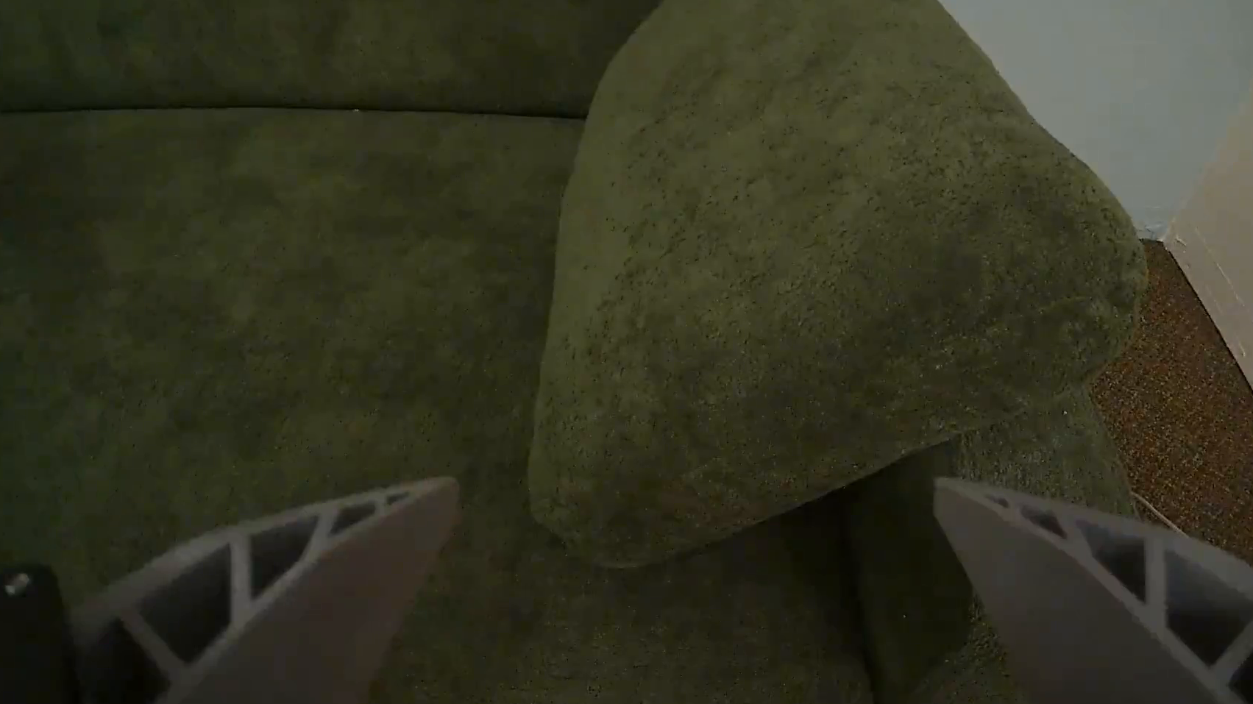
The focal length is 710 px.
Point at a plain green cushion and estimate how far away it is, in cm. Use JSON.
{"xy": [807, 237], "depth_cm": 28.0}
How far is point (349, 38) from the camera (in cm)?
67.4
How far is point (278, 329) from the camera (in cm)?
48.7
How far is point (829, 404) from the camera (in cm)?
27.7
